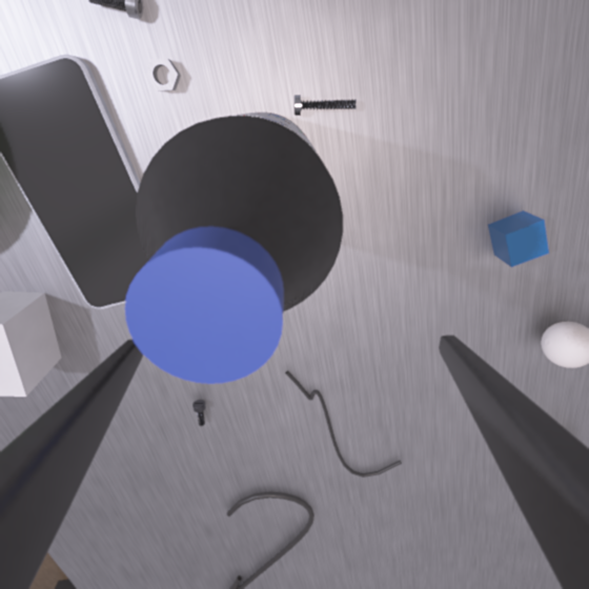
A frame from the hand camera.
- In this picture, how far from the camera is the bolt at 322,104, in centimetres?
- 23.1 cm
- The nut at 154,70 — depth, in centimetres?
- 22.3 cm
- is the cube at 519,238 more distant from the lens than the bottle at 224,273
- yep
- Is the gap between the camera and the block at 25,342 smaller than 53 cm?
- yep
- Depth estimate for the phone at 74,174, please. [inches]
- 9.7 in
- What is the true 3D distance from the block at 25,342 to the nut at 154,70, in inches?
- 8.1 in
